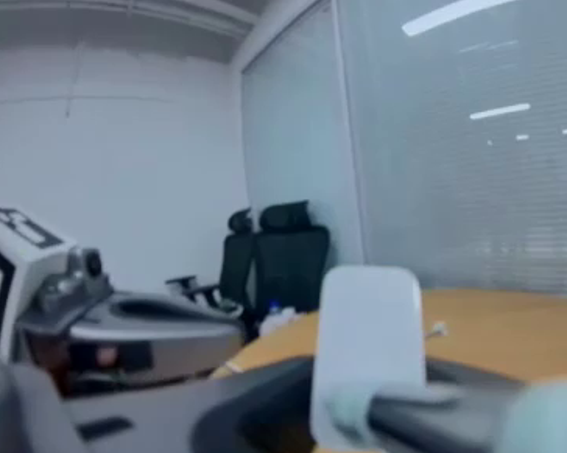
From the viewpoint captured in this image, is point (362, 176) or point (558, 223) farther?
point (362, 176)

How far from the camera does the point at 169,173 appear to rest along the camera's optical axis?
71.87 inches

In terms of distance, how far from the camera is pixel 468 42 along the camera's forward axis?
548 millimetres

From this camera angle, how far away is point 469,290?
2.050 ft

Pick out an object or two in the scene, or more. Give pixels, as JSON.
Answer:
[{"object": "charger", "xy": [365, 335]}]

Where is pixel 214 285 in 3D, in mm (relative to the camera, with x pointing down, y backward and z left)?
(345, -1427, 423)

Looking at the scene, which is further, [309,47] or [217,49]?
[217,49]

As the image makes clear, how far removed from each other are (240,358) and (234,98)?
6.864ft

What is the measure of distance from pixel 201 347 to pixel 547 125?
93.7 cm

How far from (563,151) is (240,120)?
208.2cm

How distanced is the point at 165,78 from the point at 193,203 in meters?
1.060

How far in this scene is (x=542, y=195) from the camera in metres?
0.424

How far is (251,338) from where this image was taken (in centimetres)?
125.6

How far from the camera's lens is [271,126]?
1.593 m

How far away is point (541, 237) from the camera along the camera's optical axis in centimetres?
43.5

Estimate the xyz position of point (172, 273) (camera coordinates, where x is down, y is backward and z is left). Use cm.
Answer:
(33.8, -180.1, 85.6)

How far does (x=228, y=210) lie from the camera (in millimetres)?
2024

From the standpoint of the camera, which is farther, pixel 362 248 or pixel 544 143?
pixel 362 248
